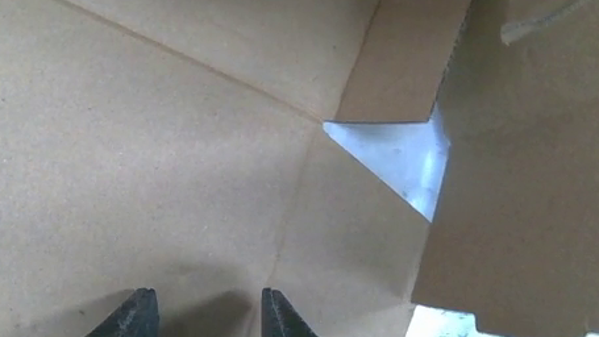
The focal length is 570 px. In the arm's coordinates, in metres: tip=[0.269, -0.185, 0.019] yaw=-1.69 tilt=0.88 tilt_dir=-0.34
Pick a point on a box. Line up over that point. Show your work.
Box: at (11, 94)
Where the gripper would land: (202, 298)
Offset right in the picture ≈ -0.048 m
Offset up in the picture ≈ 0.052 m
Picture right, in the arm's axes = (cos(yaw), sin(yaw)) = (cos(-1.69), sin(-1.69)) = (-0.119, -0.993)
Picture up, in the arm's axes = (-sin(yaw), cos(yaw)) = (0.993, -0.119)
Move = offset right × picture right + offset up × picture up = -0.048 × (-0.119, -0.993) + 0.052 × (0.993, -0.119) = (0.057, 0.041) m
New position = tip + move = (0.269, -0.185) + (0.057, 0.041) = (0.326, -0.144) m
Distance to move = √(0.057² + 0.041²) = 0.070 m
Lined up already (within 0.02 m)? 0.070 ≥ 0.02, so no
